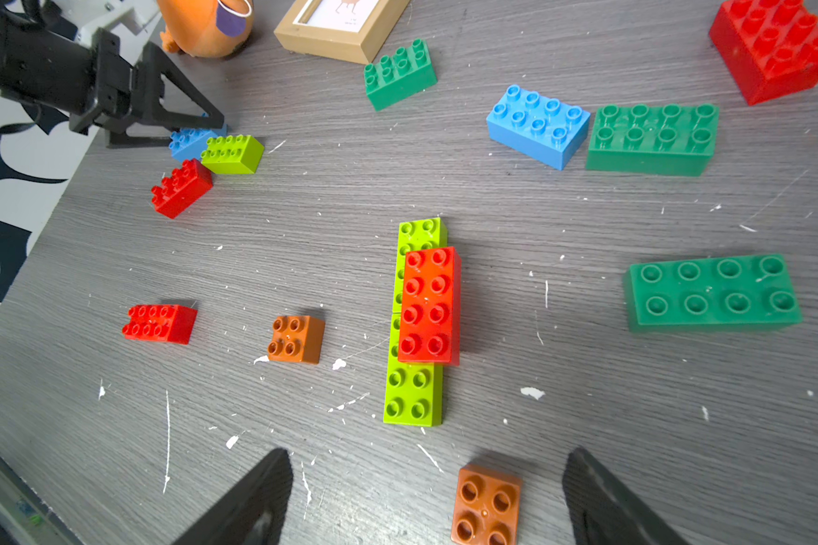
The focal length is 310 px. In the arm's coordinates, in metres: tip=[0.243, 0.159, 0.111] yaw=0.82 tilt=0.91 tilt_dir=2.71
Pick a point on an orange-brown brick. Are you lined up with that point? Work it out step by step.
Orange-brown brick: at (486, 511)
Spot straight below the gripper: (499, 442)
Offset right in the picture ~ -0.005 m
Offset up in the picture ~ -0.028 m
Picture right, in the arm's axes = (cos(yaw), sin(yaw)) = (cos(0.82), sin(0.82)) = (0.682, 0.731)
Picture up, in the arm's axes = (-sin(yaw), cos(yaw)) = (-0.731, 0.682)
Move = offset right * picture right + offset up * picture up = -0.005 * (0.682, 0.731) + (-0.028) * (-0.731, 0.682) = (0.017, -0.023) m
Goal = tip + move = (0.243, 0.159) + (0.017, -0.023) = (0.260, 0.136) m
Length of the move = sqrt(0.017**2 + (-0.023)**2) = 0.029 m
Lined up (within 0.02 m)? 0.029 >= 0.02, so no
